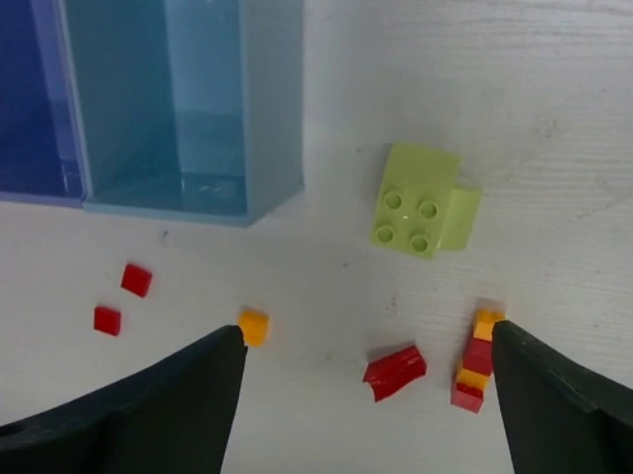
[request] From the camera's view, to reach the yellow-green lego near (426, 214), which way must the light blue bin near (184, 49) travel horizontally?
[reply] right
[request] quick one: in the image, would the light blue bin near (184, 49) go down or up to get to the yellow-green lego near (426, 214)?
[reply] down
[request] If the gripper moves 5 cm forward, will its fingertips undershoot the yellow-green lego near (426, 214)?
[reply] yes
